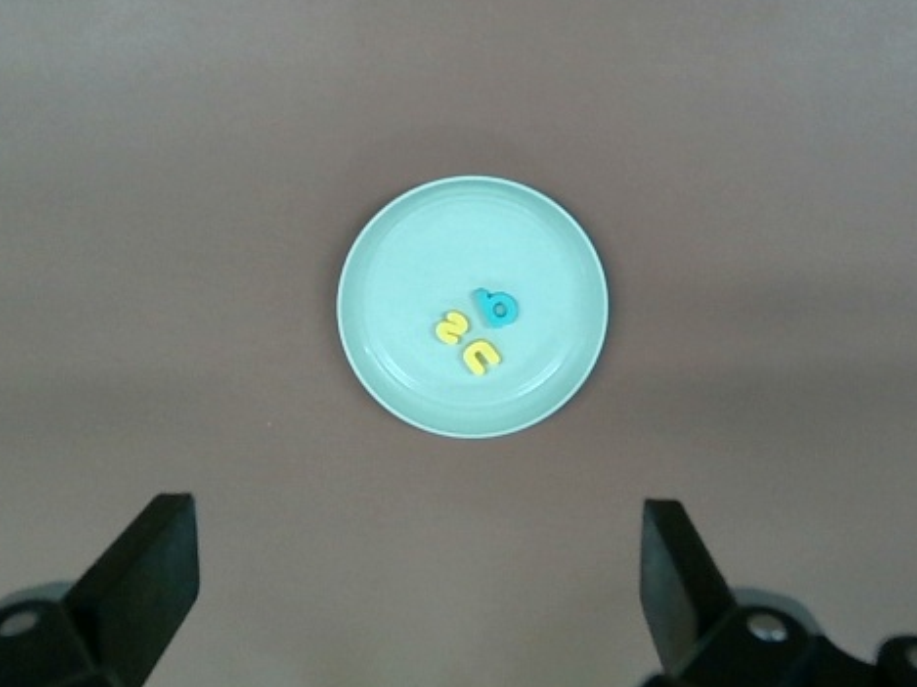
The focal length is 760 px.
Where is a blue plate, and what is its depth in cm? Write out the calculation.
Pixel: (474, 300)
Edge pixels: (339, 307), (607, 307)
Apparent size = 607 - 339 = 268 px
Actual size: about 19.8 cm
Depth = focal length * actual size / apparent size = 760 * 19.8 / 268 = 56.1 cm
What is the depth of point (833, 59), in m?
0.550
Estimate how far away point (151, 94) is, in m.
0.553
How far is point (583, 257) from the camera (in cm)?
55.5
